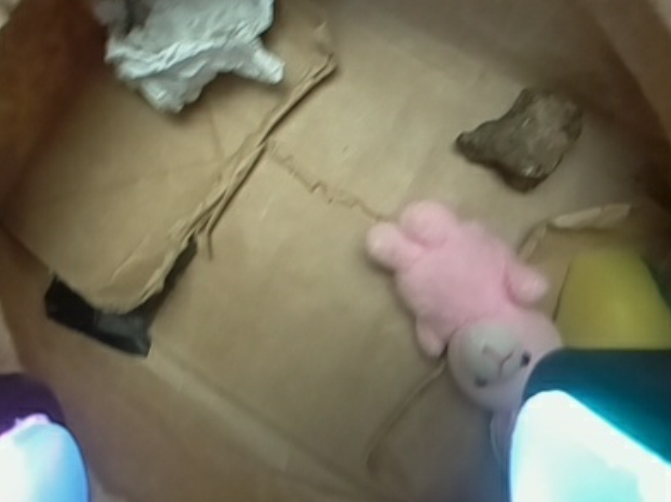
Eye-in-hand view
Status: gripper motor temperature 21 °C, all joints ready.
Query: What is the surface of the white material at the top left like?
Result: Crumpled and wrinkled
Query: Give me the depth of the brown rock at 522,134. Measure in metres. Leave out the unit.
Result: 0.198
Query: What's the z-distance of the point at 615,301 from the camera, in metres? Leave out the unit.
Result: 0.195
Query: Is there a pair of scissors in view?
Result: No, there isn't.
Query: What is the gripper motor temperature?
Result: The gripper motor temperature is 21 °C.
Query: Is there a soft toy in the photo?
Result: Yes, there is a pink soft toy.
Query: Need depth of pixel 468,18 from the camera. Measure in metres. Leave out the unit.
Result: 0.215
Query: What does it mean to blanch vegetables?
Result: Boil briefly, then cool in ice water
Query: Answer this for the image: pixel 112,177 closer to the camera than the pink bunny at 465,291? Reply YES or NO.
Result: NO
